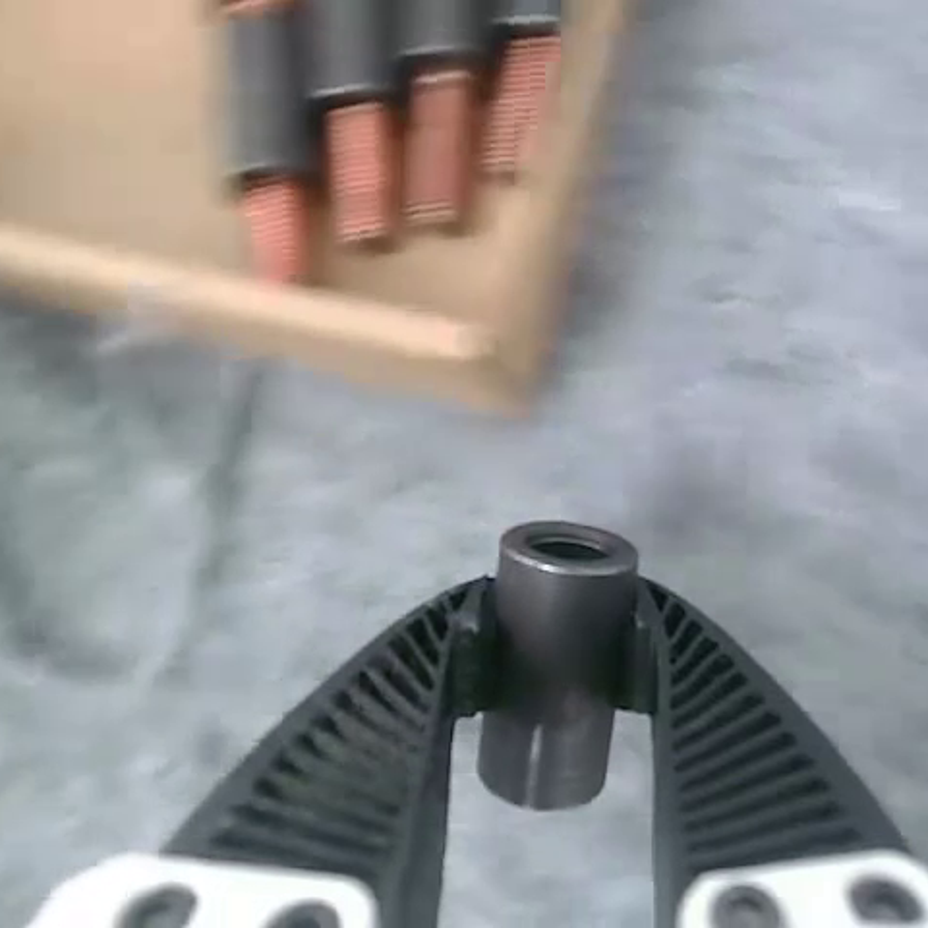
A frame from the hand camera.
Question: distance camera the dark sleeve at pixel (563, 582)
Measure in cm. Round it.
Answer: The camera is 11 centimetres from the dark sleeve at pixel (563, 582).

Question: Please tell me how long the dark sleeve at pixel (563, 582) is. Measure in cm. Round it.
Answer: That's around 4 centimetres.

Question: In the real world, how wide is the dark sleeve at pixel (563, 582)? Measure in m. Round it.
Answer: My estimate is 0.02 metres.

